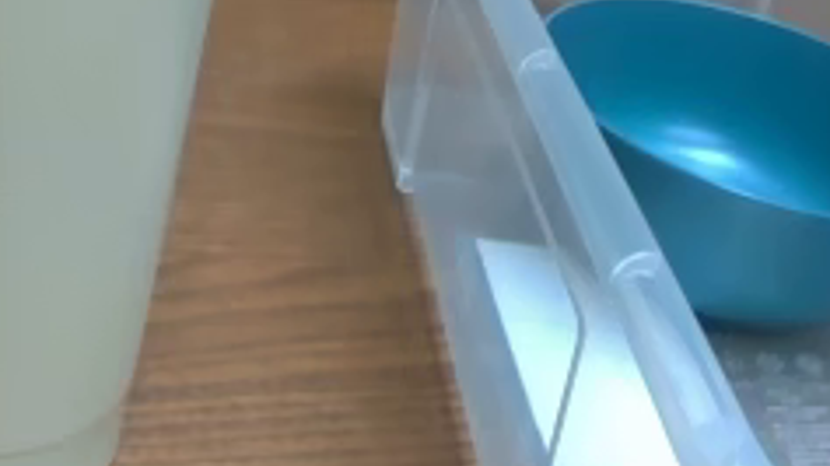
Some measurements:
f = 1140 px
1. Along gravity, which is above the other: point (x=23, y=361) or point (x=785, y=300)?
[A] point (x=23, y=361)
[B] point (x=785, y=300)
A
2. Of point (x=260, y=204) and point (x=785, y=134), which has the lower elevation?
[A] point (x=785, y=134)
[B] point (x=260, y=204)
B
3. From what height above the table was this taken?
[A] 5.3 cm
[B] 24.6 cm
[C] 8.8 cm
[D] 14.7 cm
B
